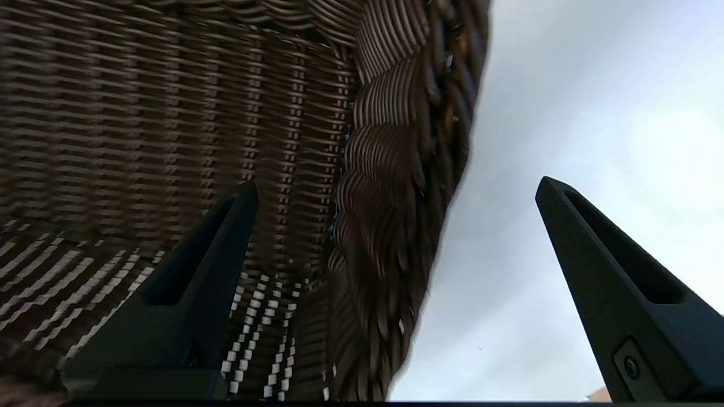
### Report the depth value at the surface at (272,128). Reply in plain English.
The surface at (272,128) sits 193 millimeters from the camera.

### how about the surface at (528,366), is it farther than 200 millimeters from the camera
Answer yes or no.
Yes.

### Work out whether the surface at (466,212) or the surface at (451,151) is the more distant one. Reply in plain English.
Comparing the surface at (466,212) with the surface at (451,151), the object at greater depth is the surface at (466,212).

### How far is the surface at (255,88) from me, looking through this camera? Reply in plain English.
The distance from the camera to the surface at (255,88) is 188 millimeters.

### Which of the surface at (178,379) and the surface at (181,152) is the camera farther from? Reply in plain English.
Of the surface at (178,379) and the surface at (181,152), the one farther from the camera is the surface at (181,152).

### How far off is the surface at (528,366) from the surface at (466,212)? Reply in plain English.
A straight line from the surface at (466,212) to the surface at (528,366) would be 114 millimeters long.

